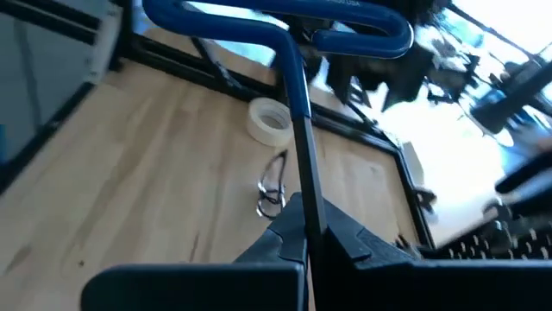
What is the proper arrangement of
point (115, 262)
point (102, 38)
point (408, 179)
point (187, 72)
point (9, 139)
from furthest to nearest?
1. point (408, 179)
2. point (187, 72)
3. point (102, 38)
4. point (9, 139)
5. point (115, 262)

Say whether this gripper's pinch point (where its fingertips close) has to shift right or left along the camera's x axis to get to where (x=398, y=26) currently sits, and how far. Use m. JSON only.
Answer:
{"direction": "right", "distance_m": 0.041}

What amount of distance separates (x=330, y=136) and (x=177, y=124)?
0.38m

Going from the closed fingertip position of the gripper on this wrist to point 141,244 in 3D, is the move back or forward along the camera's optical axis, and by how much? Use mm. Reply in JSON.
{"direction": "forward", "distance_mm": 272}

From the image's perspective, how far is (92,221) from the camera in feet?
1.23

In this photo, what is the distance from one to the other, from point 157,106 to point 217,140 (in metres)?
0.14

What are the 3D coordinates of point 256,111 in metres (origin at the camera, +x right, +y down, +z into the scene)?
(-0.053, -0.101, 0.607)

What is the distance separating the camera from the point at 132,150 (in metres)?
0.47

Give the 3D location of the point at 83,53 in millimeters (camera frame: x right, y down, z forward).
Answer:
(-398, -207, 554)

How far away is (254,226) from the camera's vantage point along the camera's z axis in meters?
0.47

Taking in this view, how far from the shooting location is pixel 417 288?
3.5cm

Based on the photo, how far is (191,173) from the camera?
48.6 centimetres

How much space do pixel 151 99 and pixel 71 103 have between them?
0.13 metres

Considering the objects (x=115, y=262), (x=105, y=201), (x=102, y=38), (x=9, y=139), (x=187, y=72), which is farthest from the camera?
(x=187, y=72)

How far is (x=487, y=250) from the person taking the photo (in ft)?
1.33

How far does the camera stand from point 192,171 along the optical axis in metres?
0.49

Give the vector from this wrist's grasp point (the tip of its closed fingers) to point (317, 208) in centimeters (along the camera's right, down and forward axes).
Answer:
(0.0, -0.3, -2.7)

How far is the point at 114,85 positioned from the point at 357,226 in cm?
59.6

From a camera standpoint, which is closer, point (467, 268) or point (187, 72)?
point (467, 268)

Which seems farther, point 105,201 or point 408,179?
point 408,179

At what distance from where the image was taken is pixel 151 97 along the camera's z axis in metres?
0.56

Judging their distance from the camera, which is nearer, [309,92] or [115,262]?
[115,262]

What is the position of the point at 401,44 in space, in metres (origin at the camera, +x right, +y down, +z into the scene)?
(0.052, -0.049, 0.119)

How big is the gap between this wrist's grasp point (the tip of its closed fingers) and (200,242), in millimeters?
353

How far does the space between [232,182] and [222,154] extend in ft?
0.22

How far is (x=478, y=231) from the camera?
16.72 inches

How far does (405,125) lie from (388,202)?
0.36 metres
